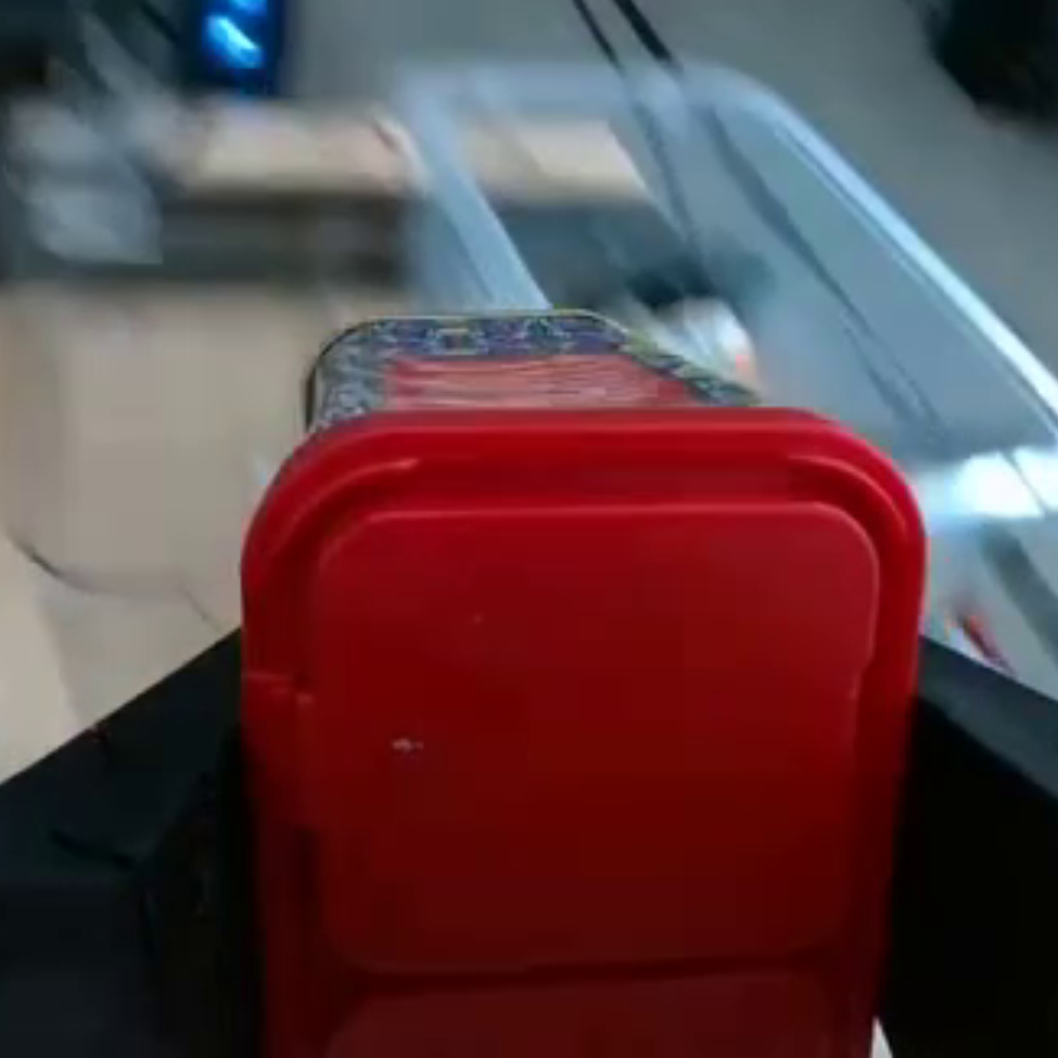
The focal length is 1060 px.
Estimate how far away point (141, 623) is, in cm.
40.1
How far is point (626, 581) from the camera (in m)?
0.070
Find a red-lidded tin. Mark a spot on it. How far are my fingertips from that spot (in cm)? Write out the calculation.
Where the fingertips would meet: at (572, 643), depth ≈ 10.9 cm
Red-lidded tin: at (587, 558), depth ≈ 7.0 cm
Forward = object depth - fingertip depth = 7.0 - 10.9 = -3.9 cm
Right of the fingertips ≈ -0.3 cm
Down from the fingertips ≈ -1.2 cm
Distance = sqrt(forward^2 + right^2 + down^2) = sqrt((-3.9)^2 + (-0.3)^2 + (-1.2)^2) = 4.1 cm
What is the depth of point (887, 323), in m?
0.434
